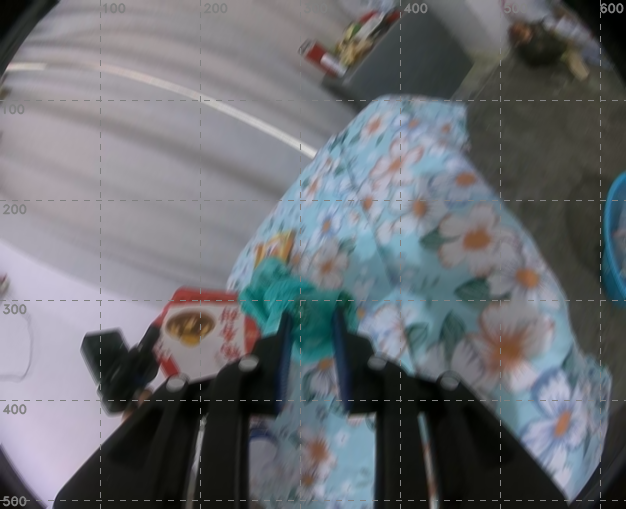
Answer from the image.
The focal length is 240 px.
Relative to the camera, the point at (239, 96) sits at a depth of 0.794 m.
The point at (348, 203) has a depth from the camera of 0.295 m.
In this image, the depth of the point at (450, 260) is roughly 0.170 m.
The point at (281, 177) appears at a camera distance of 1.094 m.
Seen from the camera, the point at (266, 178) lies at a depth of 1.101 m.
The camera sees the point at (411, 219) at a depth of 0.216 m.
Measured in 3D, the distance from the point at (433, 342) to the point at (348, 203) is 0.195 m.
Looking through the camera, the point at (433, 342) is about 0.161 m away.
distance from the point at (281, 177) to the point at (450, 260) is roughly 1.031 m
